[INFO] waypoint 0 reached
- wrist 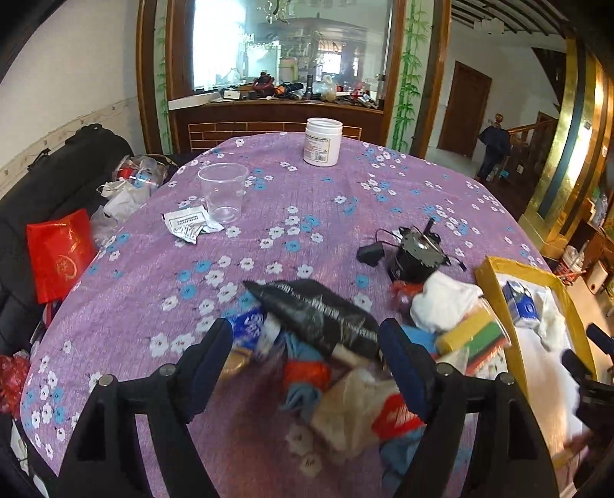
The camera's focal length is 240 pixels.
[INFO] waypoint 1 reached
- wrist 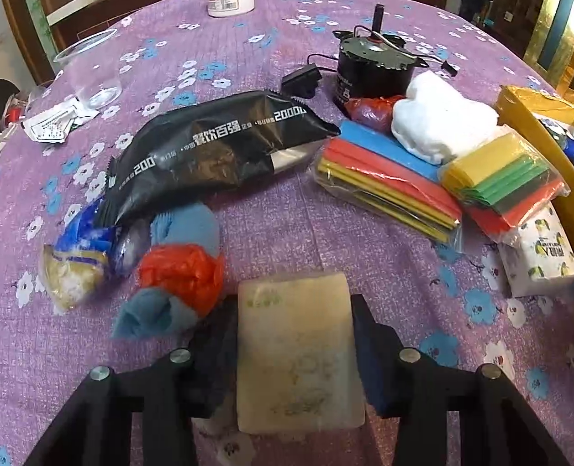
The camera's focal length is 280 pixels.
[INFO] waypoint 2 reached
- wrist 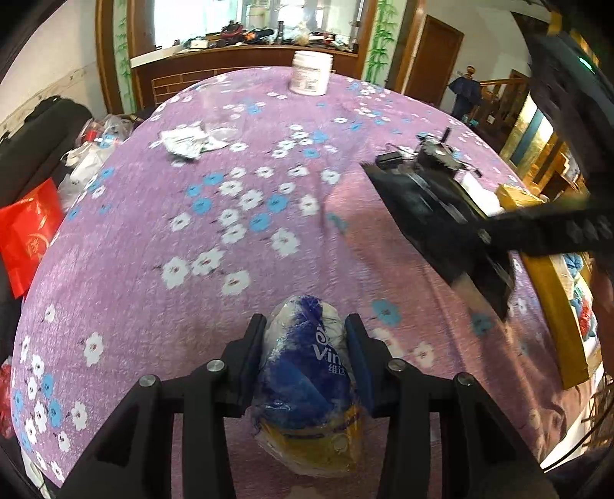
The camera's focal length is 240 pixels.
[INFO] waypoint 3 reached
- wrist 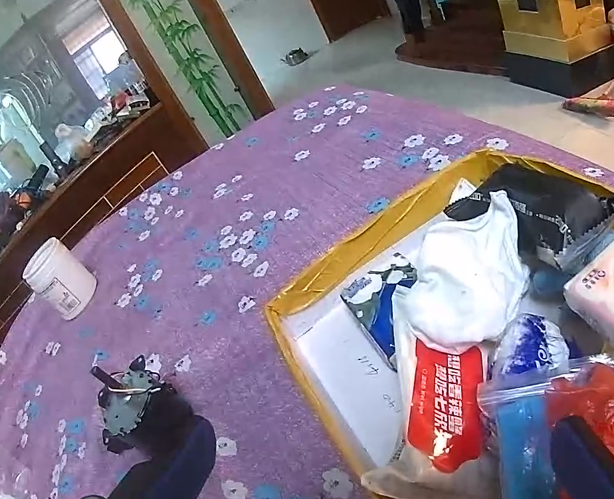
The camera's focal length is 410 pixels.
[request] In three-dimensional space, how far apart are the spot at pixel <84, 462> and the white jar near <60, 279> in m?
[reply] 0.302 metres
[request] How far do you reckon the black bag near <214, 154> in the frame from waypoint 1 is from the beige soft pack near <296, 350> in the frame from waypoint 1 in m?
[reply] 0.095 metres
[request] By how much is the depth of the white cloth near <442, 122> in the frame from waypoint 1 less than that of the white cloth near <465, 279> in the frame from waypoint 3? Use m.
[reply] 0.070 metres
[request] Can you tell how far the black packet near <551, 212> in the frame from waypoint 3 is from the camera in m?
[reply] 0.193 metres
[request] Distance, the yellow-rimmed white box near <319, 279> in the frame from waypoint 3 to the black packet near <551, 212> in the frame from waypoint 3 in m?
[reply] 0.171 metres
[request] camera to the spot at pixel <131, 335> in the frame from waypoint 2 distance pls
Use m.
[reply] 0.124 metres
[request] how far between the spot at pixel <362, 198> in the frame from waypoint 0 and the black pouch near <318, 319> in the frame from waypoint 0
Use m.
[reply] 0.310 metres
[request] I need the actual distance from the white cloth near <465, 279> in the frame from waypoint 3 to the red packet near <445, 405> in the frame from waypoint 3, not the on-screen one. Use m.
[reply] 0.066 metres
